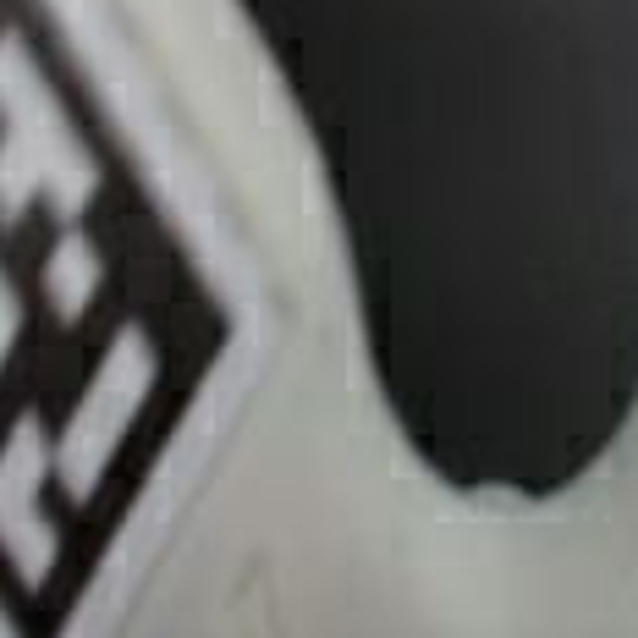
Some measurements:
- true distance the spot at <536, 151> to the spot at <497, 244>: 0.9 cm.
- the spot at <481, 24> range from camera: 11.7 cm.
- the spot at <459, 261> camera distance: 11.2 cm.
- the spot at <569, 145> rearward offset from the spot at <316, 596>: 5.7 cm.
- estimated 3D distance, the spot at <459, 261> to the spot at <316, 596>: 6.2 cm.
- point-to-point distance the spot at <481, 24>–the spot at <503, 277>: 2.1 cm.
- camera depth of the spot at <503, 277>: 11.1 cm.
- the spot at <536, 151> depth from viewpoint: 11.3 cm.
